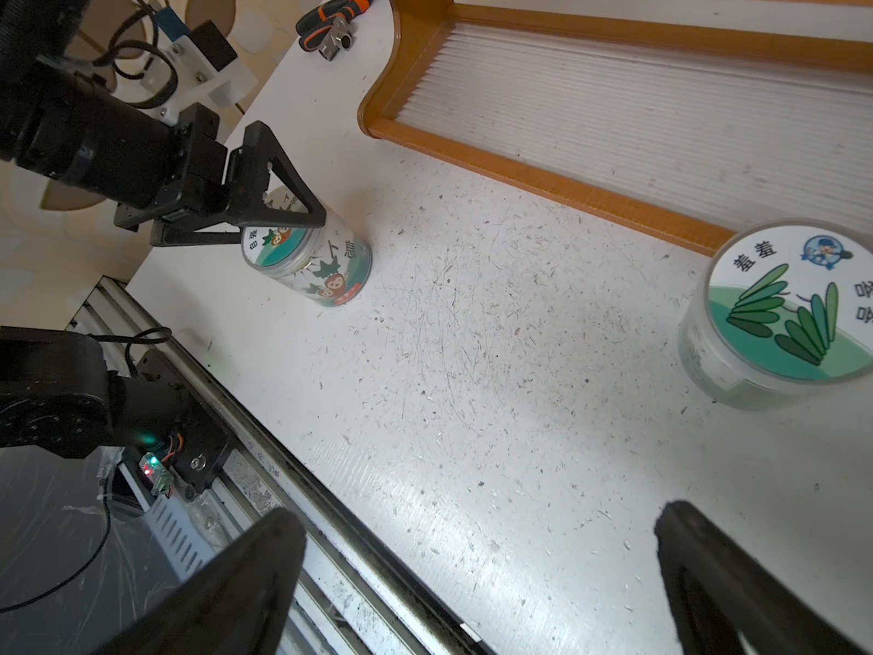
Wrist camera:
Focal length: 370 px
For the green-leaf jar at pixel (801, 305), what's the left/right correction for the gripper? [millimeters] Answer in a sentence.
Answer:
Measured left/right from the fingertips, the green-leaf jar at pixel (801, 305) sits 159 mm right.
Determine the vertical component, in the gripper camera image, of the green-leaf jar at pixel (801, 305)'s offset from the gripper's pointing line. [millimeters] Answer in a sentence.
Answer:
In the tool frame, the up-or-down offset from the tool line to the green-leaf jar at pixel (801, 305) is 14 mm up.
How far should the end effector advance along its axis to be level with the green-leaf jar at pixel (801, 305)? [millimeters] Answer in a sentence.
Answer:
The forward distance from the fingertips along the approach axis to the green-leaf jar at pixel (801, 305) is 101 mm.
